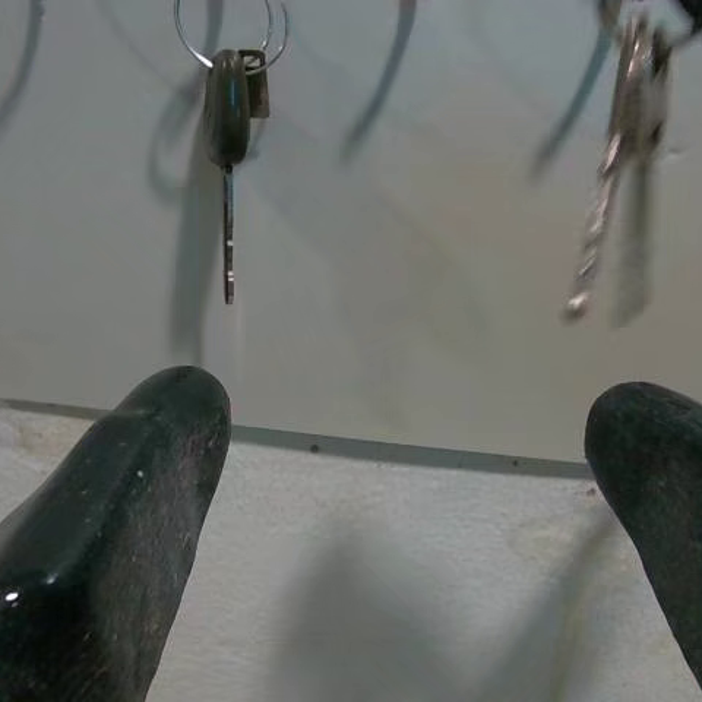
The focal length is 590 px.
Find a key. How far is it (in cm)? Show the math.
Pixel: (227, 113)
Edge pixels: (228, 50), (228, 303)
Apparent size = 303 - 50 = 253 px
Real size ~ 8.5 cm
Depth = focal length * real size / apparent size = 590 * 8.5 / 253 = 19.8 cm
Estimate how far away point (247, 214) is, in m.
0.210
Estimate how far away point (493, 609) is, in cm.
27.0
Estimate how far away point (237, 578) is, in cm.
27.8
